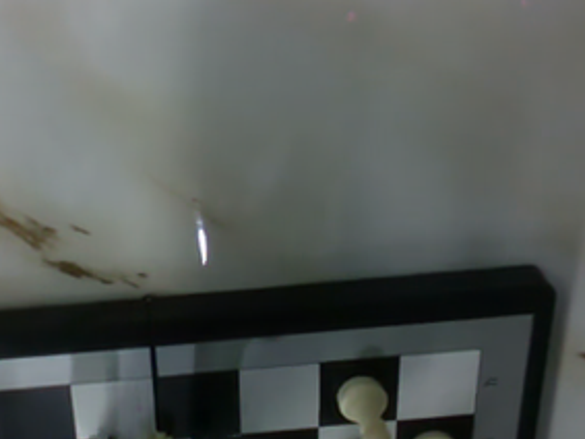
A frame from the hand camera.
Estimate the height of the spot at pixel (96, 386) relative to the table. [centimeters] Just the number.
1.5
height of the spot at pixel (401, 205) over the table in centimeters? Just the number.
0.0
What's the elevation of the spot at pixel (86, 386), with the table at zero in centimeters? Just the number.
1.5
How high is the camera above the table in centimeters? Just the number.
21.6
